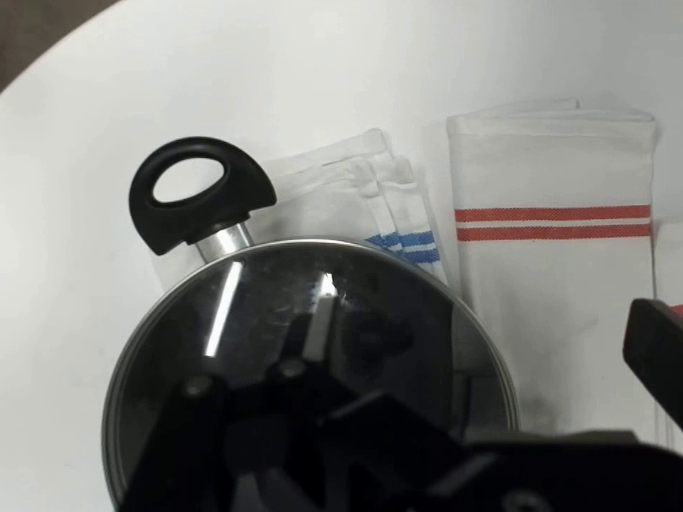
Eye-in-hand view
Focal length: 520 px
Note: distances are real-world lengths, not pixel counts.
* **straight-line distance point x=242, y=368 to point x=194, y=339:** 3.4 cm
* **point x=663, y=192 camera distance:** 38.7 cm
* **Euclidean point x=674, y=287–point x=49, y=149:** 49.9 cm
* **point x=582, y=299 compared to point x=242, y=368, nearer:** point x=242, y=368
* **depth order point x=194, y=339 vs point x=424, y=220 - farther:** point x=424, y=220
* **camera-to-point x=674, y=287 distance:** 39.0 cm
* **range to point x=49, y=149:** 42.5 cm
